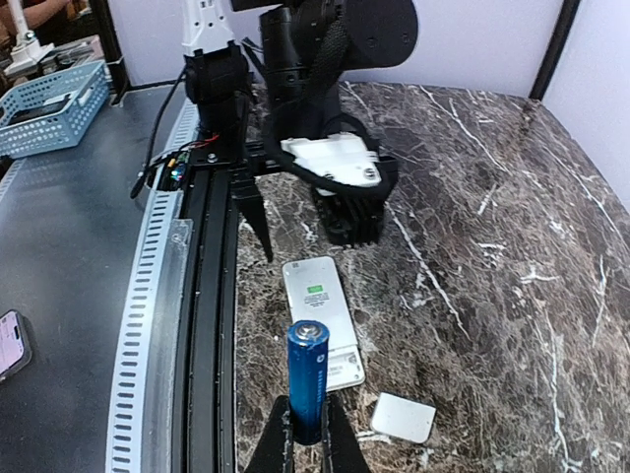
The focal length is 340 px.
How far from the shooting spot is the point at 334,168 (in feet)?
0.626

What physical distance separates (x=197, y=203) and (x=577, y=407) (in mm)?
528

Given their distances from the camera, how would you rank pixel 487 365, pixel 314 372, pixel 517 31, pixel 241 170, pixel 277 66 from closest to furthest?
pixel 314 372 < pixel 277 66 < pixel 241 170 < pixel 487 365 < pixel 517 31

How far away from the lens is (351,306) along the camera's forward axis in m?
0.342

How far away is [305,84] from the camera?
8.51 inches

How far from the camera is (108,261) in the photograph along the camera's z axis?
14.31 inches

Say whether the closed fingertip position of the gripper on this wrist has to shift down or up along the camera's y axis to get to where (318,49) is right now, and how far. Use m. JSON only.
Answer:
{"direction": "up", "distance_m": 0.164}

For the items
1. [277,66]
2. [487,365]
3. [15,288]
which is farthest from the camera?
[15,288]

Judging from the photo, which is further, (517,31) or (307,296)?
(517,31)

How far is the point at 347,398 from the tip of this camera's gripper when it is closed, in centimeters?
21.7

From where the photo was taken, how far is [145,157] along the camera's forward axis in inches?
18.92

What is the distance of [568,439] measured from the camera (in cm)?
23.8

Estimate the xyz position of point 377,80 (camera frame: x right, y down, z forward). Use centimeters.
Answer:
(15.3, -33.5, 65.7)

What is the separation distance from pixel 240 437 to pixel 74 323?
0.225 meters

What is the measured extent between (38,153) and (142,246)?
387 mm

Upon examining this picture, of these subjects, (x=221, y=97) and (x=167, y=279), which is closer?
(x=167, y=279)

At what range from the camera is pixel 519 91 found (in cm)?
71.5

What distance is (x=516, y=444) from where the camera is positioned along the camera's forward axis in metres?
0.244

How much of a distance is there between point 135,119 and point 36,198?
0.232 metres

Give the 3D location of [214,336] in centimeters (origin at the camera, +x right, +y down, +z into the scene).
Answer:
(-9.2, 9.9, 31.9)

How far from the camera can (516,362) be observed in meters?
0.298

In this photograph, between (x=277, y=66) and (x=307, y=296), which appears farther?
(x=307, y=296)

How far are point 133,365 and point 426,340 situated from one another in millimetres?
298

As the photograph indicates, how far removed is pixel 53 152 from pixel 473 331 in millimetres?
732

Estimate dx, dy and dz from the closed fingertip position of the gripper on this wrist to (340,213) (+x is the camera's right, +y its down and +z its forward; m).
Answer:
(0.018, -0.065, 0.089)

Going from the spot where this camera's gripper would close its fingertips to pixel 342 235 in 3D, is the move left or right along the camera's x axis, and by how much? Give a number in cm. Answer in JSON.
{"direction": "right", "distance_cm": 2.0}

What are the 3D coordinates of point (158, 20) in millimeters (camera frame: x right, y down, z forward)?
(-294, -434, 535)
